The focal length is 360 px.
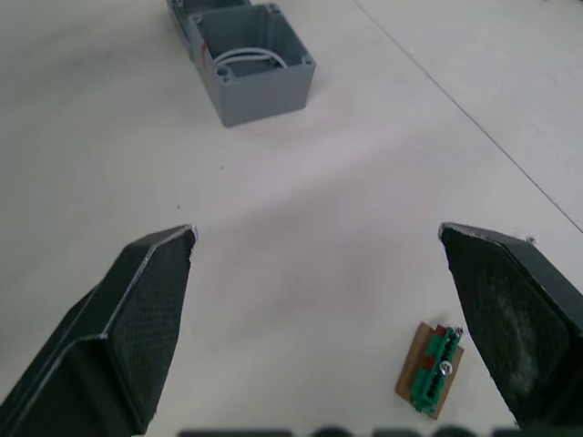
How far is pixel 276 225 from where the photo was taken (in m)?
0.23

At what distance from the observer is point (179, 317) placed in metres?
0.09

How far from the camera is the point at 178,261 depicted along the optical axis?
0.296ft

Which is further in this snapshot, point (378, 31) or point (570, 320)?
point (378, 31)

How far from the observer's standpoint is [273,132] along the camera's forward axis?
0.881 feet

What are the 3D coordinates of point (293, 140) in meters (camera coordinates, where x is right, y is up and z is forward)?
(0.002, 0.057, 0.266)

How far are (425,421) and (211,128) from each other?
23.2 cm

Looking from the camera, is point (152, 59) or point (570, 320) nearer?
point (570, 320)

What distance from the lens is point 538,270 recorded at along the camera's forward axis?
6.7 cm

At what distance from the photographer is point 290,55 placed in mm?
275

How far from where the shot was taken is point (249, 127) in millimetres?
268

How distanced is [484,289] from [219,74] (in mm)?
217

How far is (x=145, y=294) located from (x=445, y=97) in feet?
1.04

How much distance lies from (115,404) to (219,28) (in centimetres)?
28.1

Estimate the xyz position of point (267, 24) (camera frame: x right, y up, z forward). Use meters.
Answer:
(-0.020, 0.156, 0.284)

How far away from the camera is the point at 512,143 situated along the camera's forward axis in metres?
0.29

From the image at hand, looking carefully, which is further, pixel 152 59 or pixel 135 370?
pixel 152 59

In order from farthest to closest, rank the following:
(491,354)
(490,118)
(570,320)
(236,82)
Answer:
(490,118), (236,82), (491,354), (570,320)

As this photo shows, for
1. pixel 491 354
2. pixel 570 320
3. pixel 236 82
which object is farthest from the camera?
pixel 236 82

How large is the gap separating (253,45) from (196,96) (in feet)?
0.23

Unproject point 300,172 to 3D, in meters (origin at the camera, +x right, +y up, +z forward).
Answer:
(0.006, 0.031, 0.252)

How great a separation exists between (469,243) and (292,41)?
230 millimetres

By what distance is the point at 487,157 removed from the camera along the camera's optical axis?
0.921 ft
